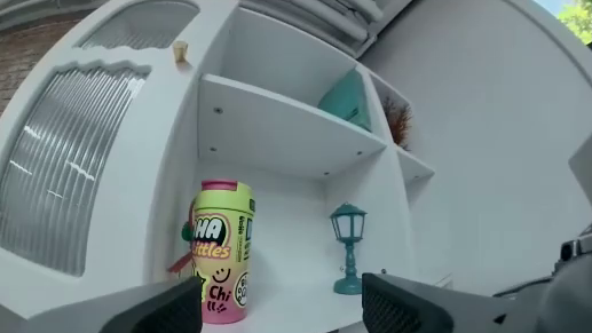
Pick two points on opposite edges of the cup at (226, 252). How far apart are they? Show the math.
Physical size ≈ 7.2 cm
Opposite edges: (191, 250), (250, 254)
Size in the image = √((250 - 191)² + (254 - 250)²) = 59 px
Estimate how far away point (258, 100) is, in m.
0.245
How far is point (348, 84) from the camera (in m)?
0.437
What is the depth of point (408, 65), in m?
0.745
